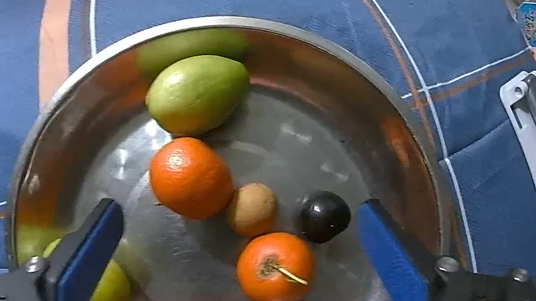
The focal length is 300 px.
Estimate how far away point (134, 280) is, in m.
0.144
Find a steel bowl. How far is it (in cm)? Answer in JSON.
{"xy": [319, 121], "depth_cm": 16.6}
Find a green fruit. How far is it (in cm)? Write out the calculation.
Pixel: (196, 92)
Endpoints: (152, 116), (246, 69)
Span in the image = √((246 - 152)² + (116 - 69)²) = 105 px
Real span ≈ 5.3 cm
Depth = focal length × real span / span in the image = 300 × 5.3 / 105 = 15.1 cm
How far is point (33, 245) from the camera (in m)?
0.127
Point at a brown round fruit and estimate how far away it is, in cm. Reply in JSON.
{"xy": [251, 211], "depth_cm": 13.4}
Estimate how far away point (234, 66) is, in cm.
14.9
